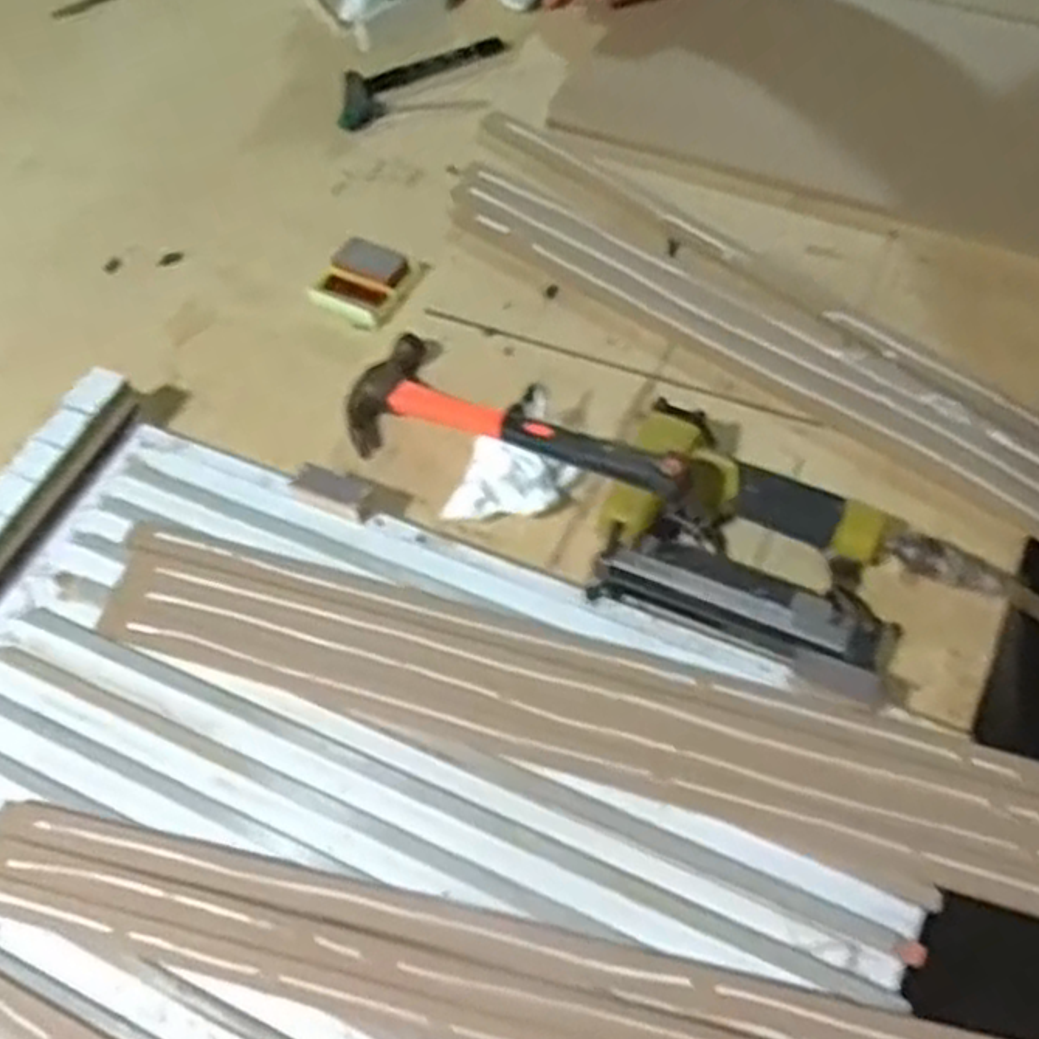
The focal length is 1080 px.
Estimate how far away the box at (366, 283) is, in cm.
84.5
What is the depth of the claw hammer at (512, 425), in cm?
73.8
